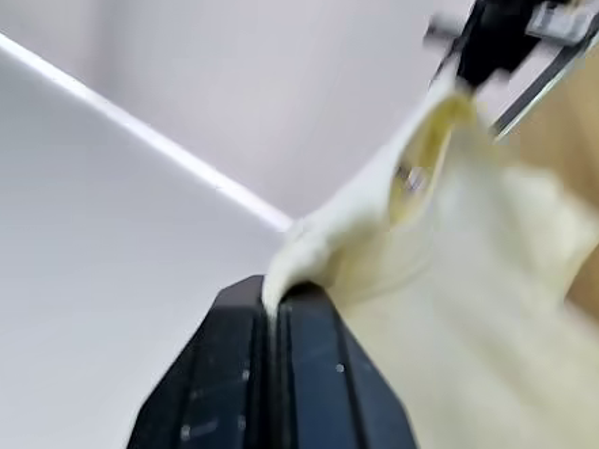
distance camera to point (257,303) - 2.9 in
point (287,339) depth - 2.6 in
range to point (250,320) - 2.7 in
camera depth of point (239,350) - 2.5 in
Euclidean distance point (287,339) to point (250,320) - 0.3 in
